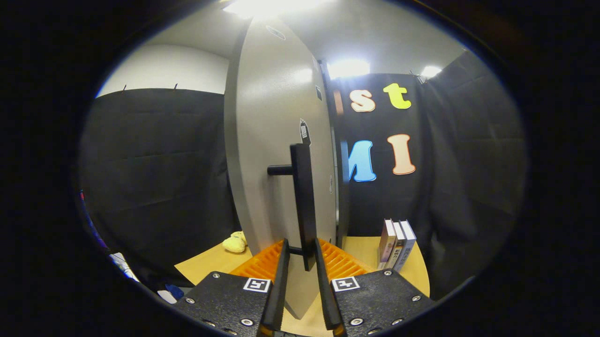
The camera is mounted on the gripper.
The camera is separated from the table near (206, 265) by 19.8 inches.
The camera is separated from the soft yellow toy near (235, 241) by 26.6 inches.
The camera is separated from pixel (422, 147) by 30.1 inches.
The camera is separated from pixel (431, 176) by 28.9 inches.
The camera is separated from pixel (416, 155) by 30.8 inches.
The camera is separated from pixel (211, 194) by 39.6 inches.
